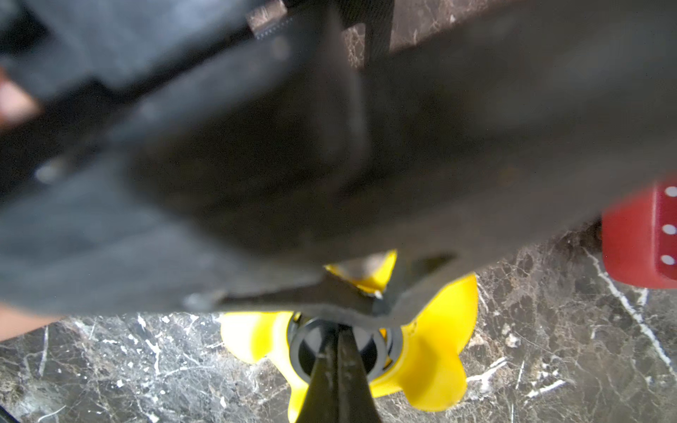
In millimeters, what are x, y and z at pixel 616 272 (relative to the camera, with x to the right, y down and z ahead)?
(222, 46, 187)

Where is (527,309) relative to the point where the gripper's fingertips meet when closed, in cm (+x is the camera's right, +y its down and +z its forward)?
(17.2, 3.4, 12.0)

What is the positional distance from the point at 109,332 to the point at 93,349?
0.020m

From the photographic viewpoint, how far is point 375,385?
0.097m

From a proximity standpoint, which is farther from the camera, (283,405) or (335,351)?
(283,405)

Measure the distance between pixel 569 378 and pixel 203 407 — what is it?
35.1 cm

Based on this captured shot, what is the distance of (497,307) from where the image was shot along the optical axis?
0.693 ft

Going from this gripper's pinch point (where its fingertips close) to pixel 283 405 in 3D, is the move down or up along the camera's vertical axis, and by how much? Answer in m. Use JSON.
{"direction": "down", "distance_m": 0.112}

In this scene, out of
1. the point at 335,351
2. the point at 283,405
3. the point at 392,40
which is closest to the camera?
the point at 335,351

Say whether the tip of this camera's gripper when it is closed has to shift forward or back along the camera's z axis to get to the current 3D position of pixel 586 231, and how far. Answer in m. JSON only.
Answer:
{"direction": "forward", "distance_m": 0.108}

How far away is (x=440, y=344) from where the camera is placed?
91 mm

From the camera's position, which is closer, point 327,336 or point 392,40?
point 327,336

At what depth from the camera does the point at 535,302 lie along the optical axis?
214 millimetres

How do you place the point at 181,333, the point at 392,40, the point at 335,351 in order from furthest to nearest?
the point at 181,333, the point at 392,40, the point at 335,351

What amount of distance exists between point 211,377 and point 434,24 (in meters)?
0.306

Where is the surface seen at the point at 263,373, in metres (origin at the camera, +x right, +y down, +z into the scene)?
(-0.063, 0.131, 0.203)

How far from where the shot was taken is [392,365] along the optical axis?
9.4 centimetres

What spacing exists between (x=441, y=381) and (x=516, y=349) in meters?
0.199

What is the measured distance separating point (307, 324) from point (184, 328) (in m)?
0.156

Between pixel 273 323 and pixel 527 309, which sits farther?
pixel 527 309

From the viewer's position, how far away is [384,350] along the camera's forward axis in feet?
0.295

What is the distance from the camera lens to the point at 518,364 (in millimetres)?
227

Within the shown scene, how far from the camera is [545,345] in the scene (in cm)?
22.5

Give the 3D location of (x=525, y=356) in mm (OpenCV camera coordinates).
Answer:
(179, 130, 225)

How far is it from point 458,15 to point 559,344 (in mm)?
284

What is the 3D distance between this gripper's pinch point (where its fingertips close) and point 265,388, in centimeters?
16.0

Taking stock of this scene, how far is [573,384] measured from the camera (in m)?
0.239
